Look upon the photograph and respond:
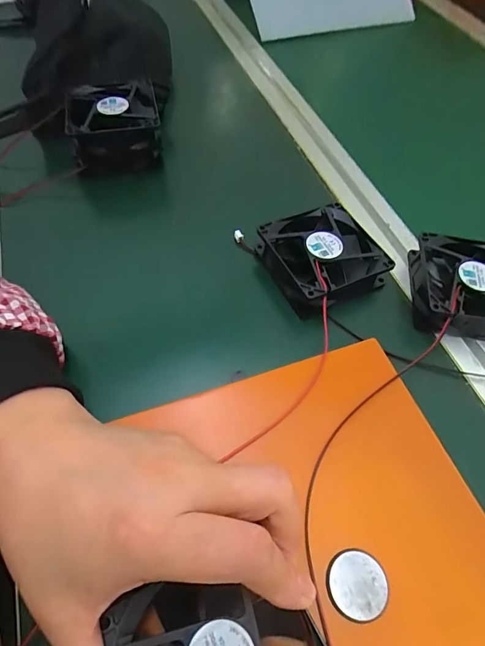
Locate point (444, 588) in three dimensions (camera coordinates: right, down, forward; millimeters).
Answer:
(101, 133, 198)

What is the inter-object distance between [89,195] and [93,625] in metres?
0.34

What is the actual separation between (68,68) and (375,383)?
1.379 ft

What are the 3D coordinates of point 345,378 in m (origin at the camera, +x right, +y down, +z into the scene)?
(0.065, 0.035, 0.249)

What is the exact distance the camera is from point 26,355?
0.23 m

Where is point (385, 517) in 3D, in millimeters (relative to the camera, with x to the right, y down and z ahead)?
(77, 106, 214)

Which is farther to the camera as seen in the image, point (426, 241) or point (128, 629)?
point (426, 241)

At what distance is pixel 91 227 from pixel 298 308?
256 mm

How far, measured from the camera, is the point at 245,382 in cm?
25.0

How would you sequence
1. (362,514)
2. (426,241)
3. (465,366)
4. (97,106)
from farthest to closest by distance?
(97,106), (426,241), (465,366), (362,514)

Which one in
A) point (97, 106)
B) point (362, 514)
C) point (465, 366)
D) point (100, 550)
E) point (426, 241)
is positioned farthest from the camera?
point (97, 106)

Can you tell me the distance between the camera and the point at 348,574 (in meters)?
0.19

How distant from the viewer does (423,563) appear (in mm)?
205

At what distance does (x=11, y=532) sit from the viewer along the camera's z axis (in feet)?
0.51

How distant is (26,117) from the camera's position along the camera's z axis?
385 mm

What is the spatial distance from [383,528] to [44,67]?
0.49 metres

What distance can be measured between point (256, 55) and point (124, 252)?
331 mm

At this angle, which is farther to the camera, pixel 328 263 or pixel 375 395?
pixel 328 263

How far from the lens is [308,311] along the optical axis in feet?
0.97

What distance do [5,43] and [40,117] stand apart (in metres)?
0.26

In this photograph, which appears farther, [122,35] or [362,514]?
[122,35]

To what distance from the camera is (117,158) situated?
0.37 metres

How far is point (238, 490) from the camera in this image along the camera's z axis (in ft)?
0.52
